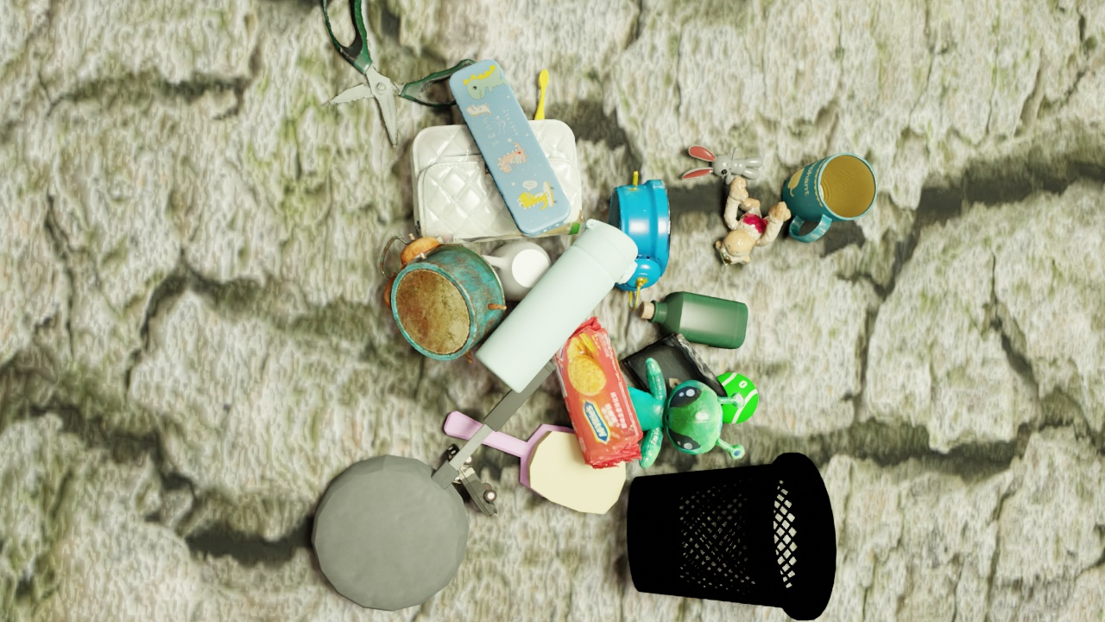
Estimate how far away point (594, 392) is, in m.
0.888
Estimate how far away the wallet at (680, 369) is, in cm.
97.9
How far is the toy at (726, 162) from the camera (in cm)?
101.9
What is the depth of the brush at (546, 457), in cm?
95.1
